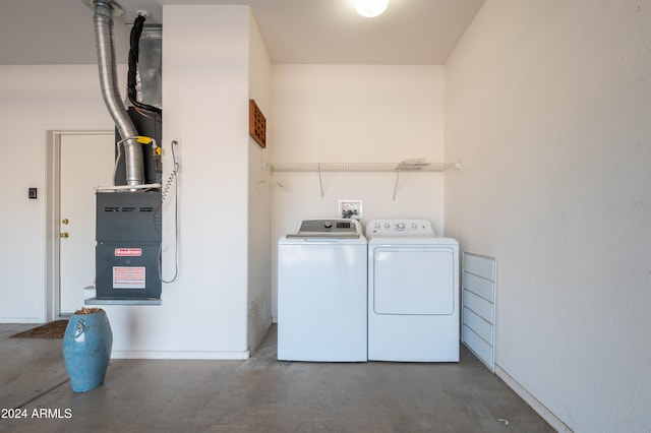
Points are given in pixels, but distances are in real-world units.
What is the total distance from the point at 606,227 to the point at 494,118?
1.08 m

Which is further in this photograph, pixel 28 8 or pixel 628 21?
pixel 28 8

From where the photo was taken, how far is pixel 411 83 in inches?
117

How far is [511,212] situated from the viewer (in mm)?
1776

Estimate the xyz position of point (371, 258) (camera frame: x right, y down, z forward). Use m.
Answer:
(0.34, 0.31, 2.13)

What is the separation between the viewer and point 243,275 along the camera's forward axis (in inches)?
84.4

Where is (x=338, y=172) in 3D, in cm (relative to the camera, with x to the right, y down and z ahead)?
(13, -46, 298)

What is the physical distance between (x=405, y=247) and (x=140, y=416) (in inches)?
73.9

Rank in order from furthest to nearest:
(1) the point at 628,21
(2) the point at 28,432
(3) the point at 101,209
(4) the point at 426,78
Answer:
(4) the point at 426,78 > (3) the point at 101,209 > (2) the point at 28,432 > (1) the point at 628,21

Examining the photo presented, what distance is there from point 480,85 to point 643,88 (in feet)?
4.17

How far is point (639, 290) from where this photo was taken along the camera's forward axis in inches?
40.4

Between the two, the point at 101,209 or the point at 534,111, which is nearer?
the point at 534,111

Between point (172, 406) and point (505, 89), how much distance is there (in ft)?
9.08

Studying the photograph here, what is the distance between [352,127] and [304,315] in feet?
6.28

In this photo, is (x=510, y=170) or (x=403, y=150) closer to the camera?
(x=510, y=170)

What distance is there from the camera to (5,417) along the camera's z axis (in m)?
1.54

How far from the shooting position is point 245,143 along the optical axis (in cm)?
215

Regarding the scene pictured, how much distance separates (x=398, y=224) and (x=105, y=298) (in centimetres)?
247

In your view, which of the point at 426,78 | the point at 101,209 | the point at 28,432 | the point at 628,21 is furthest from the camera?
the point at 426,78

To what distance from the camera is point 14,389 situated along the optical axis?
70.4 inches

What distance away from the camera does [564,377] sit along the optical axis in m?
1.36

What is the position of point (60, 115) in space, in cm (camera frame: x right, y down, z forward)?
(-275, -105, 298)

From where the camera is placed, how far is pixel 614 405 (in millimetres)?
1111
